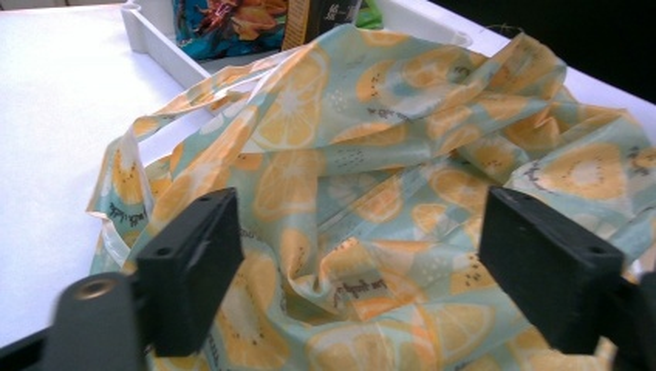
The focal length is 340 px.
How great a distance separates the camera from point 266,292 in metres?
0.115

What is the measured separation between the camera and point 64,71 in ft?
0.867

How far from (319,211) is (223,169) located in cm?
8.9

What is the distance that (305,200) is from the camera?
0.149 m

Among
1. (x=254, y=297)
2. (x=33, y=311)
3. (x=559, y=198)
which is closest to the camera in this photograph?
(x=254, y=297)

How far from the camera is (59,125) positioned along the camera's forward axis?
222mm

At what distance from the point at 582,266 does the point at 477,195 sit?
18.7cm

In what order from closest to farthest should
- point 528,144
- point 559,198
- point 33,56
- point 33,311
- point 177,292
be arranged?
point 177,292 → point 33,311 → point 559,198 → point 528,144 → point 33,56

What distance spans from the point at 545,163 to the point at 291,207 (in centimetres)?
16.7

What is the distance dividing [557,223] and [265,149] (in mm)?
109

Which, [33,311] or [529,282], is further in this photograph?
[33,311]

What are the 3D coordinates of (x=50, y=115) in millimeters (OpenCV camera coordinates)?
(-190, -48, 228)

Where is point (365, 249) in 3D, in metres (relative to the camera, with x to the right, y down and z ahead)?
(0.015, 0.025, 0.131)

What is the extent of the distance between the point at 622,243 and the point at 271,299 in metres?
0.148

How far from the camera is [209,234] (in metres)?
0.075

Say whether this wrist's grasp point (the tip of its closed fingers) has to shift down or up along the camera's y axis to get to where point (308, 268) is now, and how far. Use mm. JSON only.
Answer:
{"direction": "down", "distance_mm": 26}

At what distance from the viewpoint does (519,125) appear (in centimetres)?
23.0

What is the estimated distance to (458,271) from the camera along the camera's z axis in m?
0.133

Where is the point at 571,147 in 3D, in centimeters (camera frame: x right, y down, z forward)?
(15.1, -2.4, 20.7)

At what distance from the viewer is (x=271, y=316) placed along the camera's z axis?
11.1cm

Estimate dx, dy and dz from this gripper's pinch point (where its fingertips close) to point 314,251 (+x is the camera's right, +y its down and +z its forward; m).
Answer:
(-0.015, 0.020, 0.030)

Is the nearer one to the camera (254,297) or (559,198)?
(254,297)

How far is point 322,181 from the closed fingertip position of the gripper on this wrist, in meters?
0.096

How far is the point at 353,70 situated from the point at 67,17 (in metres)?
0.331

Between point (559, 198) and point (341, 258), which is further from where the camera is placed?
point (559, 198)

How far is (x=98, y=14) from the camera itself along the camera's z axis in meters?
0.342

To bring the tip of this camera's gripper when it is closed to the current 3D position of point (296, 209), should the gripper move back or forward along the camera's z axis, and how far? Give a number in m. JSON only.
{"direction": "forward", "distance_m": 0.031}
